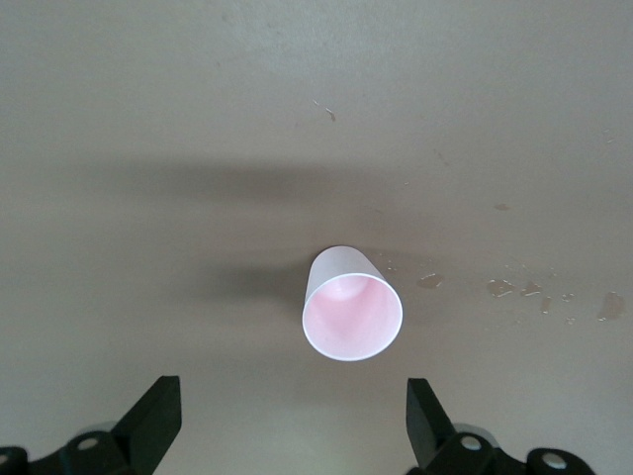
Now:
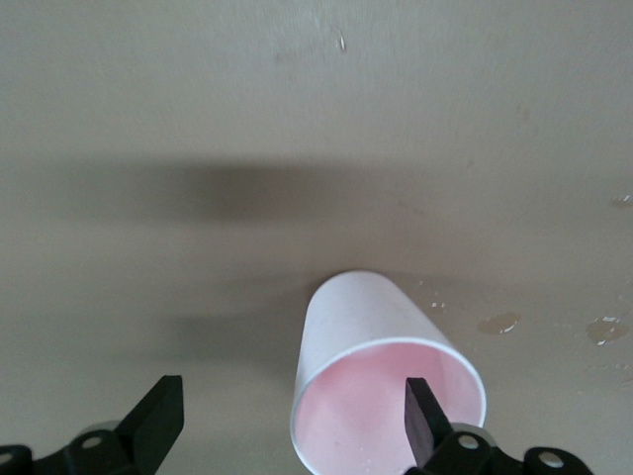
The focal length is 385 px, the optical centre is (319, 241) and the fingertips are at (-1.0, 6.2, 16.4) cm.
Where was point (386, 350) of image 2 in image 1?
[358, 295]
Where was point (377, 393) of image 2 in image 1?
[351, 317]
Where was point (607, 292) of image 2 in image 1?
[499, 263]
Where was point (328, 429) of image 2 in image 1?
[321, 330]
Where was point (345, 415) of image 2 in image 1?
[332, 326]
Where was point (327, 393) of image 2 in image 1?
[320, 312]
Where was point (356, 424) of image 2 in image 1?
[338, 331]
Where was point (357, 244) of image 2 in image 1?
[340, 229]
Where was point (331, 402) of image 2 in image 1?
[323, 317]
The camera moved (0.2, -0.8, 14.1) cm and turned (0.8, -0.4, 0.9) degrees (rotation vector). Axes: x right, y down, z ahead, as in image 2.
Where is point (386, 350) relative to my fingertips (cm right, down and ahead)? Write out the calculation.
In image 1: (358, 295)
Lens distortion: small
Without the rotation = (358, 295) rotated by (-0.8, 0.4, -0.9) degrees = (362, 300)
Parallax in y = 300 − 350 = -50 px
Pixels from centre = 300 − 241 = 59 px
Depth = (focal length × move down − pixels from centre × move ahead) ÷ parallax = (385 × (-0.8) − 59 × 14.1) ÷ (-50) = (-308 − 831.9) ÷ (-50) = -1139.9 ÷ (-50) = 22.8 cm
Right of the camera = (x − centre x) × depth ÷ focal length = (386 − 319) × 22.8 ÷ 385 = 4.0 cm
Down from the camera = (y − centre y) × depth ÷ focal length = (350 − 241) × 22.8 ÷ 385 = 6.5 cm
From the fingertips = (right, down, depth) − fingertips = (4.0, 6.5, 22.8) − (-1.0, 6.2, 16.4) = (5.0, 0.3, 6.4) cm
Would the fingertips close on that exact spot? no
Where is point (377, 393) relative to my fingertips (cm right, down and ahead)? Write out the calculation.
In image 1: (351, 317)
Lens distortion: small
Without the rotation = (351, 317) rotated by (-0.8, 0.4, -0.9) degrees = (355, 322)
Parallax in y = 322 − 393 = -71 px
Pixels from centre = 322 − 241 = 81 px
Depth = (focal length × move down − pixels from centre × move ahead) ÷ parallax = (385 × (-0.8) − 81 × 14.1) ÷ (-71) = (-308 − 1142.1) ÷ (-71) = -1450.1 ÷ (-71) = 20.4 cm
Right of the camera = (x − centre x) × depth ÷ focal length = (377 − 319) × 20.4 ÷ 385 = 3.1 cm
Down from the camera = (y − centre y) × depth ÷ focal length = (393 − 241) × 20.4 ÷ 385 = 8.1 cm
From the fingertips = (right, down, depth) − fingertips = (3.1, 8.1, 20.4) − (-1.0, 6.2, 16.4) = (4.1, 1.9, 4.0) cm
Would the fingertips close on that exact spot? no
